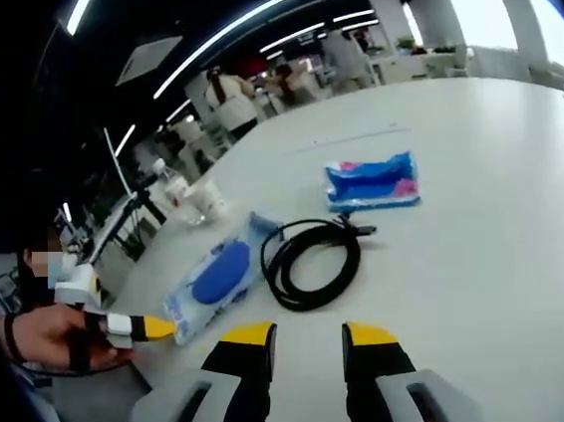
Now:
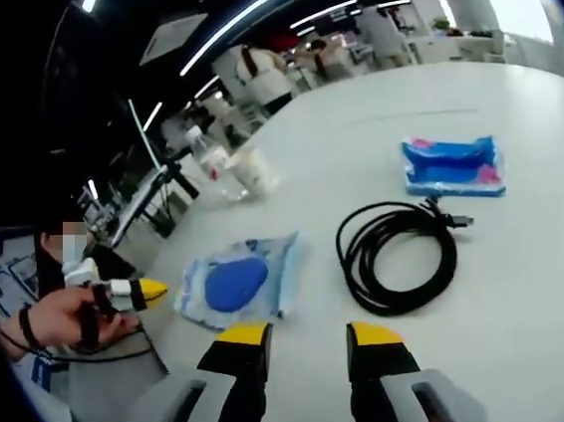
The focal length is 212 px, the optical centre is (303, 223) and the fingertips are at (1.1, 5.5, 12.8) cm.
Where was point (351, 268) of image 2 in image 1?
[275, 275]
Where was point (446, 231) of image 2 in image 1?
[355, 240]
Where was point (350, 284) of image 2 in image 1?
[272, 287]
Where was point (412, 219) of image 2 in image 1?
[325, 233]
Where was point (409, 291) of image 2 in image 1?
[316, 290]
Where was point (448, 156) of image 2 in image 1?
[365, 175]
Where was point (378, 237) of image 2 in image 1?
[295, 249]
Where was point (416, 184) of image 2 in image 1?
[335, 203]
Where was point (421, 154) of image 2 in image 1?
[341, 176]
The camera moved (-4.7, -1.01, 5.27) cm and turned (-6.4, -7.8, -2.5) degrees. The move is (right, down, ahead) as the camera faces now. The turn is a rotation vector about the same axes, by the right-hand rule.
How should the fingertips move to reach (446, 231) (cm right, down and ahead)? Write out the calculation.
Match in image 1: (355, 240)
Lens distortion: too large to triangulate
Estimated depth ~ 15.3 cm
Right of the camera ~ 12.5 cm
Down from the camera ~ 0.7 cm
Offset = (right, down, depth) - fingertips = (12.5, 0.7, 15.3) - (1.1, 5.5, 12.8) = (11.4, -4.8, 2.5) cm
Between the fingers? no
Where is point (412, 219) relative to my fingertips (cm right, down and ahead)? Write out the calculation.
Match in image 1: (325, 233)
Lens distortion: too large to triangulate
Estimated depth ~ 18.2 cm
Right of the camera ~ 10.3 cm
Down from the camera ~ -0.4 cm
Offset = (right, down, depth) - fingertips = (10.3, -0.4, 18.2) - (1.1, 5.5, 12.8) = (9.2, -5.9, 5.4) cm
Between the fingers? no
